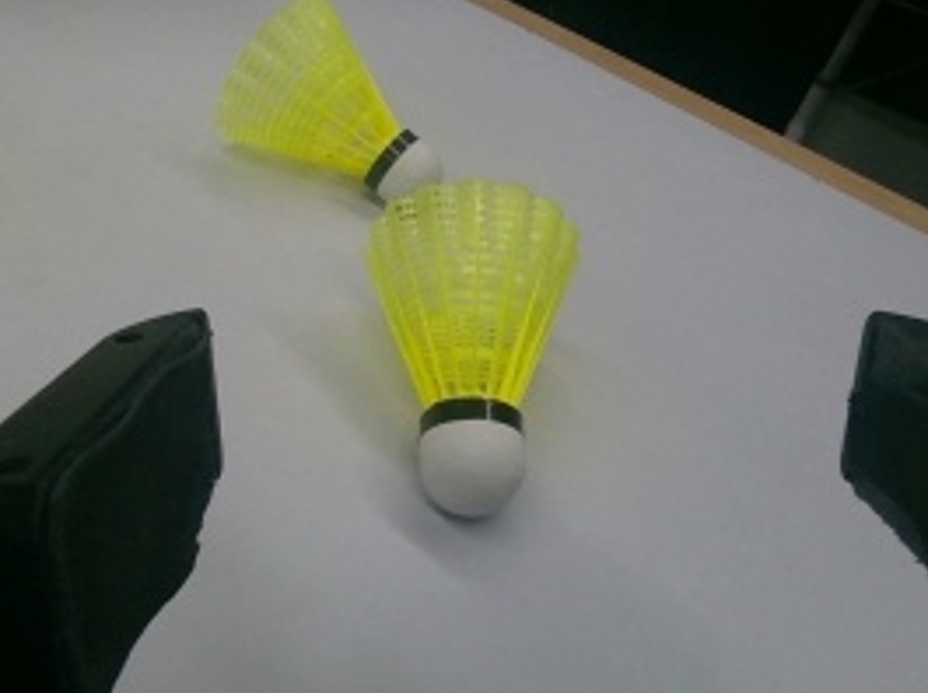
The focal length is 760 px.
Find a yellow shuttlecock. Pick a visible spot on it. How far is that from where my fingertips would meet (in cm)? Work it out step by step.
Where the fingertips would meet: pixel (524, 341), depth ~ 11.2 cm
Yellow shuttlecock: pixel (474, 243), depth ~ 19.8 cm
Forward = object depth - fingertip depth = 19.8 - 11.2 = 8.6 cm
Right of the fingertips ~ -0.6 cm
Down from the fingertips ~ -2.0 cm
Distance = sqrt(forward**2 + right**2 + down**2) = sqrt(8.6**2 + (-0.6)**2 + (-2.0)**2) = 8.8 cm
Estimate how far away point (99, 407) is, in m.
0.070
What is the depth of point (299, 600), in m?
0.163
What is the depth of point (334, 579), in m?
0.168
